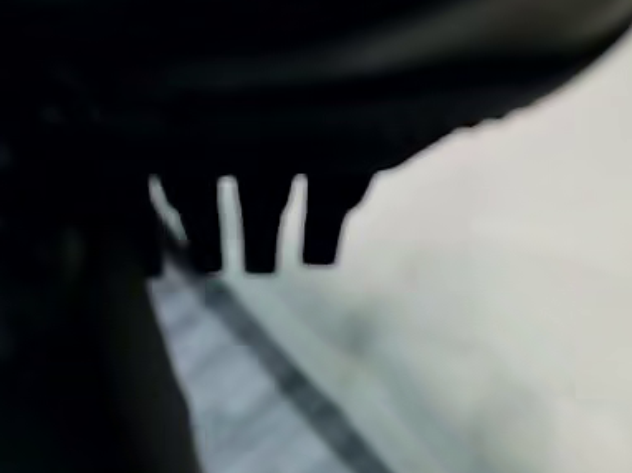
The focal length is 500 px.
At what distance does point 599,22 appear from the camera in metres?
0.060

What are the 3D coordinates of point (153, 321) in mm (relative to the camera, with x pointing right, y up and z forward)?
(-26, -14, 77)

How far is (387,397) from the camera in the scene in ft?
0.993

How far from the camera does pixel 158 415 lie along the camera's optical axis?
0.077 meters

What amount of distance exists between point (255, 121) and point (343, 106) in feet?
0.033

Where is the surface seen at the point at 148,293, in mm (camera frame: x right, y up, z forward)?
(-27, -9, 77)

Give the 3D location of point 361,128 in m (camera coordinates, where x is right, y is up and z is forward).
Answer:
(0.005, 0.013, 0.064)

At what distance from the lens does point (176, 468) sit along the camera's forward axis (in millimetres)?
83

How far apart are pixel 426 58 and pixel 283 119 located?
0.054 feet

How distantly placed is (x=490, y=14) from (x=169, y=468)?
0.079m

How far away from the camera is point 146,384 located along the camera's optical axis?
0.074 metres

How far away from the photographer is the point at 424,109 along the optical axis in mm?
63

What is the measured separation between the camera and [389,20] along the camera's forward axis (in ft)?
0.165

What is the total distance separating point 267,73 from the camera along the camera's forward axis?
52 millimetres

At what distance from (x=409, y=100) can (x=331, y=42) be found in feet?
0.044

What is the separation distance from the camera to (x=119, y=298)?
0.223ft

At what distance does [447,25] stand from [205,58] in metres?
0.024
